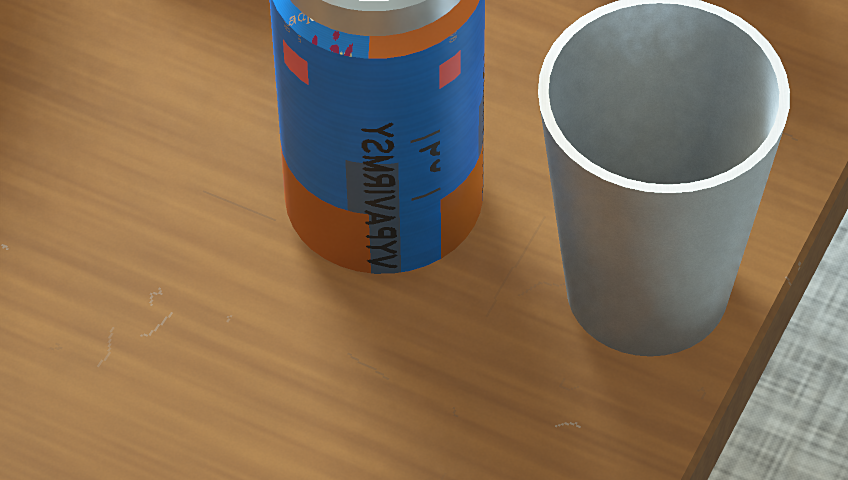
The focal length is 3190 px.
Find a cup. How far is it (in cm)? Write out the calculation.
Pixel: (658, 127)
Edge pixels: (550, 178), (767, 178)
Size in pixels = 767 - 550 = 217 px
Real size ≈ 6.3 cm
Depth = focal length × real size / size in pixels = 3190 × 6.3 / 217 = 92.6 cm
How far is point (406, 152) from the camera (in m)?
0.945
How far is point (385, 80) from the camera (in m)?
0.915
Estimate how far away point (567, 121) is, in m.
0.949
